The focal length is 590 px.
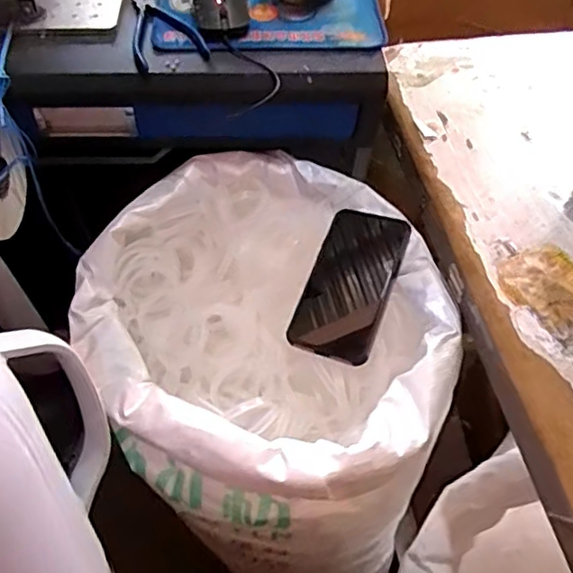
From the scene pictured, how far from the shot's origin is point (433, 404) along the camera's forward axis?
52.9cm

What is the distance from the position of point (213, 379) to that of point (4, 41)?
0.419 m

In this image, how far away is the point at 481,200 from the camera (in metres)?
0.597

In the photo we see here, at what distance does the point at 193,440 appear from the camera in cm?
52.7

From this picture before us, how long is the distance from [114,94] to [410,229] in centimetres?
34.5

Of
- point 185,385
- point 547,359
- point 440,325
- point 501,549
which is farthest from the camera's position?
point 501,549

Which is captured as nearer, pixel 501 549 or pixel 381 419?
pixel 381 419

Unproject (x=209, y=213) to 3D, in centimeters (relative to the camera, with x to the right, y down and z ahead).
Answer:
(-9.0, -8.5, 67.5)

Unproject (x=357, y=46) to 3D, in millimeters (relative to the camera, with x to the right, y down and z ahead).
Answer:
(76, -258, 615)

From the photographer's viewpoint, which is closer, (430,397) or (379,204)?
(430,397)

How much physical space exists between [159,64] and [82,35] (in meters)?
0.105

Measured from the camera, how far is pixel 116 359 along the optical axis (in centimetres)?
59.9

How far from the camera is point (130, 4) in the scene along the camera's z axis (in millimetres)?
638

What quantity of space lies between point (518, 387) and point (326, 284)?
0.692 feet

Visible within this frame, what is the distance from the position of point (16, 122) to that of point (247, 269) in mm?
306

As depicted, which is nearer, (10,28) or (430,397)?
(430,397)

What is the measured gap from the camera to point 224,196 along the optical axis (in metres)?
0.671

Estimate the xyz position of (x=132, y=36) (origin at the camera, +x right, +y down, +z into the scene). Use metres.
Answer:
(-0.165, -0.268, 0.595)

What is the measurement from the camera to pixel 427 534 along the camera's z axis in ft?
2.238

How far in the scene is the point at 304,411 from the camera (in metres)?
0.576

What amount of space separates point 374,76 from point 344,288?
22.1 cm

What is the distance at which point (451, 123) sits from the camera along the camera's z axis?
0.667 m

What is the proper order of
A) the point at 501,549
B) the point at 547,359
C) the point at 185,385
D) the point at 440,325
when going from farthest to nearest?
1. the point at 501,549
2. the point at 185,385
3. the point at 440,325
4. the point at 547,359
